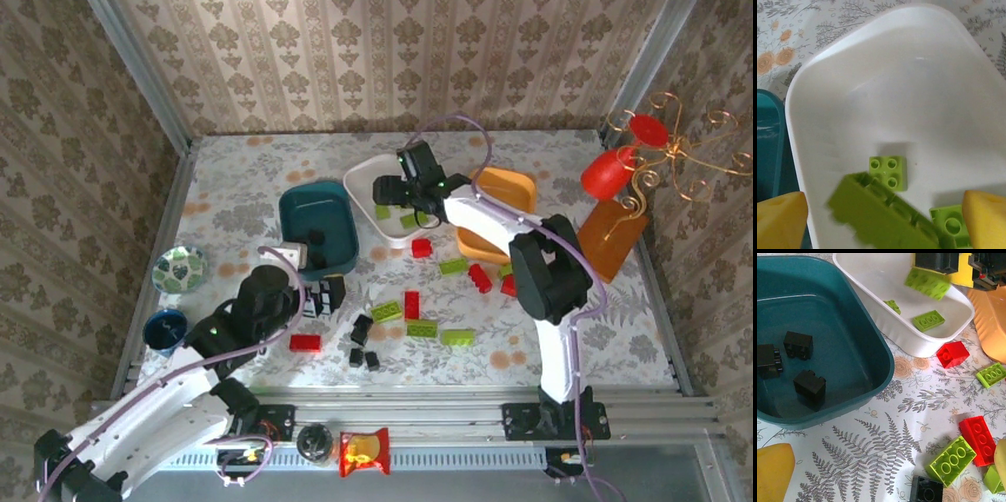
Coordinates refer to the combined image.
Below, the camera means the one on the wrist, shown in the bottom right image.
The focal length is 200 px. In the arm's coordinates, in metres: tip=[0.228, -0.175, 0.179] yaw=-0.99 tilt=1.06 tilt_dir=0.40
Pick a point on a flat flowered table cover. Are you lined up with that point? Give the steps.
Flat flowered table cover: at (878, 424)
Spot straight below the gripper: (849, 485)
Offset right in the picture ≈ 0.030 m
Offset up in the picture ≈ 0.073 m
Picture right, in the arm's axes = (cos(yaw), sin(yaw)) = (cos(-0.99), sin(-0.99)) = (0.549, -0.836)
Picture up, in the arm's axes = (-sin(yaw), cos(yaw)) = (0.836, 0.549)
Move = offset right × picture right + offset up × picture up = 0.030 × (0.549, -0.836) + 0.073 × (0.836, 0.549) = (0.077, 0.015) m
New position = tip + move = (0.228, -0.175) + (0.077, 0.015) = (0.305, -0.160) m
Distance to move = √(0.077² + 0.015²) = 0.078 m
Lined up (within 0.02 m)? 0.078 ≥ 0.02, so no
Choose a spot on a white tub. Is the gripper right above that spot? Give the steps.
White tub: at (903, 339)
Spot straight below the gripper: (849, 485)
Offset right in the picture ≈ 0.060 m
Offset up in the picture ≈ 0.200 m
Picture right, in the arm's axes = (cos(yaw), sin(yaw)) = (cos(-0.99), sin(-0.99)) = (0.549, -0.836)
Picture up, in the arm's axes = (-sin(yaw), cos(yaw)) = (0.836, 0.549)
Move = offset right × picture right + offset up × picture up = 0.060 × (0.549, -0.836) + 0.200 × (0.836, 0.549) = (0.200, 0.060) m
New position = tip + move = (0.228, -0.175) + (0.200, 0.060) = (0.428, -0.115) m
Distance to move = √(0.200² + 0.060²) = 0.209 m
Lined up (within 0.02 m)? 0.209 ≥ 0.02, so no
